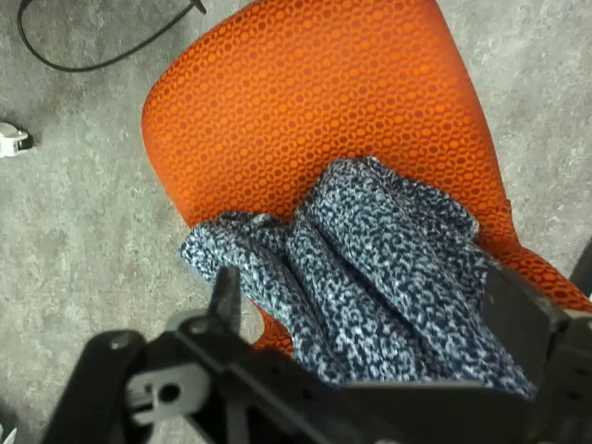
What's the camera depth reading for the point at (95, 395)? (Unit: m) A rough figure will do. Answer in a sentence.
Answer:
The camera is 0.09 metres from the point at (95, 395).
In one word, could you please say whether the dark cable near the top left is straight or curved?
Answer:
Curved
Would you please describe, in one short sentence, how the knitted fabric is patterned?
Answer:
It has a mottled pattern of dark blue and whitish flecks.
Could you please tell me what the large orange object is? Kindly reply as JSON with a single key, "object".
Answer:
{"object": "chair"}
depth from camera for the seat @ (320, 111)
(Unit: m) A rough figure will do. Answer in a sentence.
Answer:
I'd say 0.71 metres.
